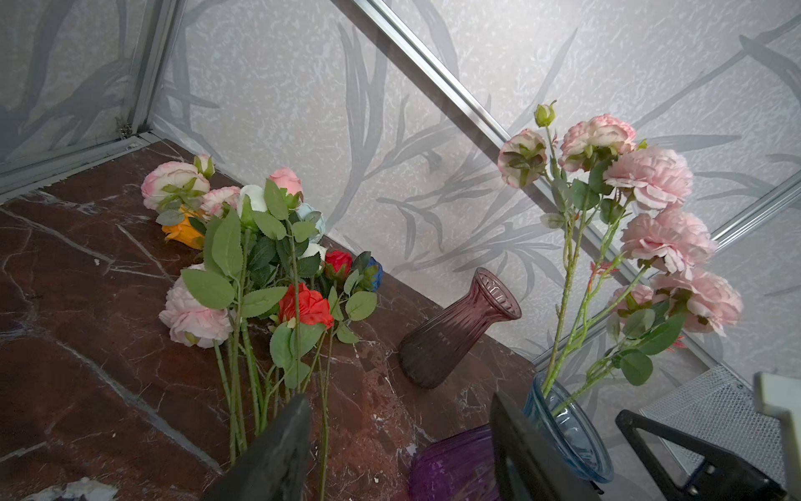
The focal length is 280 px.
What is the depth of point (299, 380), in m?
0.352
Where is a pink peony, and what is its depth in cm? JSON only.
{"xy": [652, 171], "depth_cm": 28.2}
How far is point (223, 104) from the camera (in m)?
0.535
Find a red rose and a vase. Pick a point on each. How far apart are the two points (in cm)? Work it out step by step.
Red rose: pixel (315, 308), depth ≈ 38.4 cm
Vase: pixel (440, 341), depth ≈ 47.6 cm
Difference across the image ≈ 19.8 cm
Depth difference = 47.6 - 38.4 = 9.2 cm
Total distance = sqrt(difference across the image^2 + depth difference^2) = sqrt(19.8^2 + 9.2^2) = 21.8 cm
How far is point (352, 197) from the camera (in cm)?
64.4
